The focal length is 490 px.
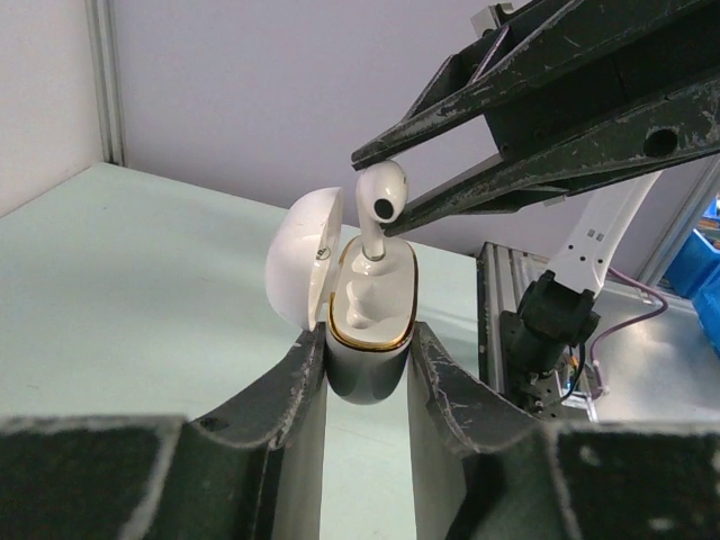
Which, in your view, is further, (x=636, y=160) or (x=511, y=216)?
(x=511, y=216)

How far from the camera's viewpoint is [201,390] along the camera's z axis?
1.738 ft

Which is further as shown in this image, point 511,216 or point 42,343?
point 511,216

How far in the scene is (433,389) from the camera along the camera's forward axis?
91 millimetres

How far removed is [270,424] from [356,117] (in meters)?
0.81

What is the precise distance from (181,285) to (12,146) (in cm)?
33.6

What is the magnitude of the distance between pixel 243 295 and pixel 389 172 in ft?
1.86

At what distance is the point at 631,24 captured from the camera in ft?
0.41

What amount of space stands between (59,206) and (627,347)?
90.9cm

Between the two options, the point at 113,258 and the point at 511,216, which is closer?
the point at 113,258

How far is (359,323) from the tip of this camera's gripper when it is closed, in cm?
2.8

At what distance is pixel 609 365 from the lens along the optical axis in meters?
0.69

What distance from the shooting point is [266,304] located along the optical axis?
665mm

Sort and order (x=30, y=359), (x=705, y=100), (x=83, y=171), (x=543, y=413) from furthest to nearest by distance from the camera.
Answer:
(x=83, y=171)
(x=543, y=413)
(x=30, y=359)
(x=705, y=100)

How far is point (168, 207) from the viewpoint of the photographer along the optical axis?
2.696 ft

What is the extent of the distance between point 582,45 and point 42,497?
147 millimetres

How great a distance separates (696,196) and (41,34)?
3.456 ft

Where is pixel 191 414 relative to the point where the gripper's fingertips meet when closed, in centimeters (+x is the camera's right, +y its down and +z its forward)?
(-17.6, 12.9, 35.3)

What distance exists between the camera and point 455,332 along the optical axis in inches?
27.17

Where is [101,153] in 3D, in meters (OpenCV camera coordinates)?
(-0.485, -0.219, 0.924)

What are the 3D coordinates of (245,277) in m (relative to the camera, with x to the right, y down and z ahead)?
(-0.164, 0.010, 0.707)

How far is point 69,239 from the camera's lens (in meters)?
0.70

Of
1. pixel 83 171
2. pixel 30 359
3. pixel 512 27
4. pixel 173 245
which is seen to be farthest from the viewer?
pixel 83 171

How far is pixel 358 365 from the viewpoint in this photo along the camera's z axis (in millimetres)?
122

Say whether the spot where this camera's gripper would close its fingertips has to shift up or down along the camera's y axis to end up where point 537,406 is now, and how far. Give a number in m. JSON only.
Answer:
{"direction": "down", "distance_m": 0.146}

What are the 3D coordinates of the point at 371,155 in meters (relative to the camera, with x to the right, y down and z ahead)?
(0.003, -0.032, 0.135)

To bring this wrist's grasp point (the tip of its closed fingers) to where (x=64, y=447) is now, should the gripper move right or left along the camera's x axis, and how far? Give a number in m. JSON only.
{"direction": "left", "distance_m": 0.024}
